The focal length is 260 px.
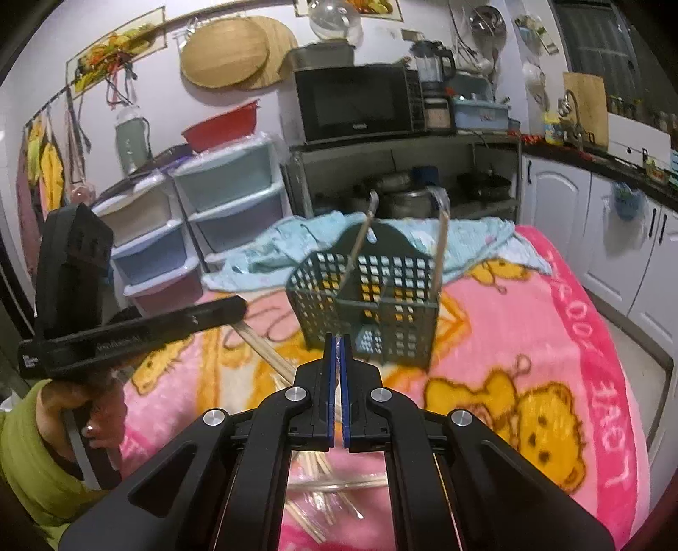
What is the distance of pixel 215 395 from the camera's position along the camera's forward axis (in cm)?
30.9

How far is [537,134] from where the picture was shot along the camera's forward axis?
1.107 meters

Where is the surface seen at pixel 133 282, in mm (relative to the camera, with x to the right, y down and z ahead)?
(-768, 16, 768)

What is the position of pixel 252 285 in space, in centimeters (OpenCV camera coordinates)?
(-17.7, 1.4, 53.2)

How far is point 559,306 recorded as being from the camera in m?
0.313

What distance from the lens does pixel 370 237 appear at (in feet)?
1.016

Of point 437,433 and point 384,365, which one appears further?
point 384,365

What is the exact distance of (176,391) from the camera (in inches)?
12.46

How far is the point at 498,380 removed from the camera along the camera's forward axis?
25.3 centimetres

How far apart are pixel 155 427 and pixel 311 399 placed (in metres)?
0.354

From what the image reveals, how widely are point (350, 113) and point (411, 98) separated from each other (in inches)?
9.88

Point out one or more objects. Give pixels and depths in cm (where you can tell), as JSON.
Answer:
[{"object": "green sleeve", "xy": [25, 466]}, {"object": "dark green perforated basket", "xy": [381, 321], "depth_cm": 27.8}]

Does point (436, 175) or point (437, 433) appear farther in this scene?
point (436, 175)

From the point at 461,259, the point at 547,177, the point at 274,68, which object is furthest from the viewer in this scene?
the point at 547,177

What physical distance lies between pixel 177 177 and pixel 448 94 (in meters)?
1.049

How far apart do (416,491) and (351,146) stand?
2.791ft

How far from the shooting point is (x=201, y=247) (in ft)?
2.748

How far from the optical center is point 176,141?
0.839 m
